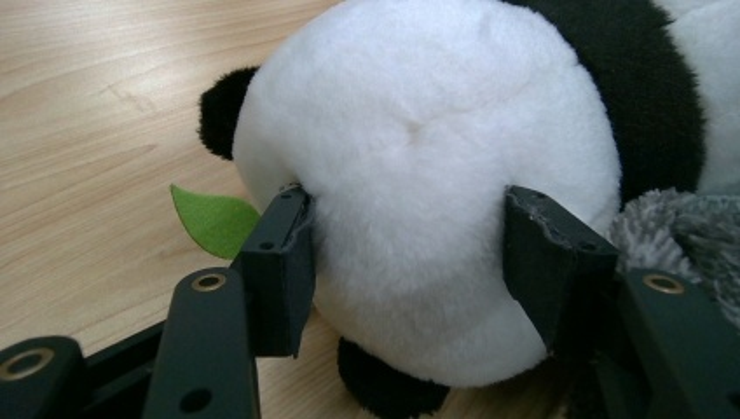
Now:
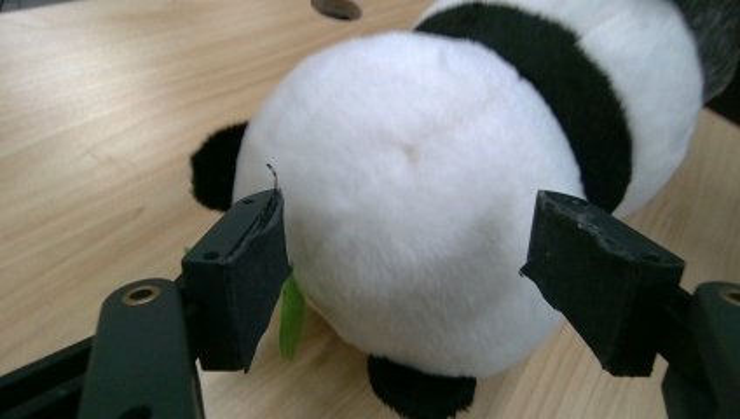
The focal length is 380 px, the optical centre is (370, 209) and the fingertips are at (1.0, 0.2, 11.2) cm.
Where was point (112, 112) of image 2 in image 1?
[138, 53]
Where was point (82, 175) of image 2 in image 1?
[102, 108]
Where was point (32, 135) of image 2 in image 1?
[59, 67]
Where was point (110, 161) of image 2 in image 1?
[130, 98]
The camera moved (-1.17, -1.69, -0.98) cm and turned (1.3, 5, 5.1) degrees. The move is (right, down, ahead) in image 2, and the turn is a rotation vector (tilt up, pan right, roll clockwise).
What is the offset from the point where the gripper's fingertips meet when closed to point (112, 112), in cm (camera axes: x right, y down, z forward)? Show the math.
Same point in image 1: (138, 53)
Lens distortion: small
Without the rotation = (138, 53) rotated by (-1.3, -5, -5.1) degrees = (78, 78)
Disparity in x = 78 − 112 = -34 px
Pixels from centre = 78 − 370 = -292 px
Depth = (focal length × move right − pixels from centre × move ahead) ÷ disparity = (380 × (-1.17) − (-292) × (-0.98)) ÷ (-34) = (-444.6 − 286.16) ÷ (-34) = -730.76 ÷ (-34) = 21.5 cm
Right of the camera ≈ -14.7 cm
Down from the camera ≈ -5.6 cm
From the fingertips = (right, down, depth) − fingertips = (-14.7, -5.6, 21.5) − (1.0, 0.2, 11.2) = (-15.7, -5.8, 10.3) cm
If I closed now, would that point be between the fingertips? no
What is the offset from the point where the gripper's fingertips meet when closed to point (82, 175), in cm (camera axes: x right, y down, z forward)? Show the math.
Same point in image 1: (102, 108)
Lens distortion: small
Without the rotation = (102, 108) rotated by (-1.3, -5, -5.1) degrees = (42, 138)
Disparity in x = 42 − 82 = -40 px
Pixels from centre = 42 − 370 = -328 px
Depth = (focal length × move right − pixels from centre × move ahead) ÷ disparity = (380 × (-1.17) − (-328) × (-0.98)) ÷ (-40) = (-444.6 − 321.44) ÷ (-40) = -766.04 ÷ (-40) = 19.2 cm
Right of the camera = (x − centre x) × depth ÷ focal length = (82 − 370) × 19.2 ÷ 380 = -14.6 cm
Down from the camera = (y − centre y) × depth ÷ focal length = (175 − 209) × 19.2 ÷ 380 = -1.7 cm
From the fingertips = (right, down, depth) − fingertips = (-14.6, -1.7, 19.2) − (1.0, 0.2, 11.2) = (-15.6, -1.9, 8.0) cm
If I closed now, would that point be between the fingertips? no
